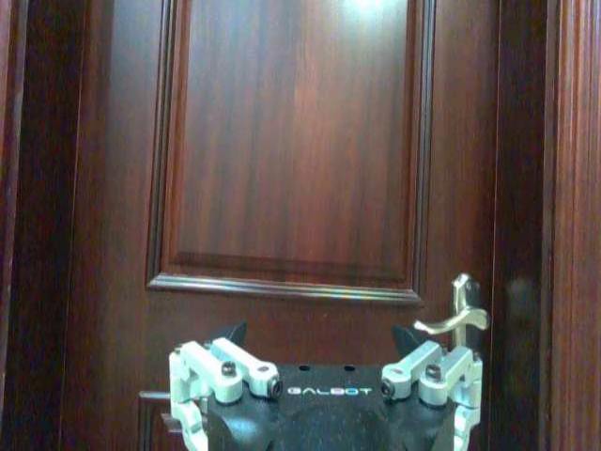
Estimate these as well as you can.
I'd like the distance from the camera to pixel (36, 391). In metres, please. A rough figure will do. Roughly 0.41 m from the viewpoint.
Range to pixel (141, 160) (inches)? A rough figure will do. I'd estimate 19 in.
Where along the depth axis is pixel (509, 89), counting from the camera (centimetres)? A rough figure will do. Estimated at 48 cm.
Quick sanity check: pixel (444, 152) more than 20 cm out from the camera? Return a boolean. True
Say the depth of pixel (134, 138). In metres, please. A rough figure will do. It's roughly 0.48 m from the lens.
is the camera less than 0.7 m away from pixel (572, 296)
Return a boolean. True
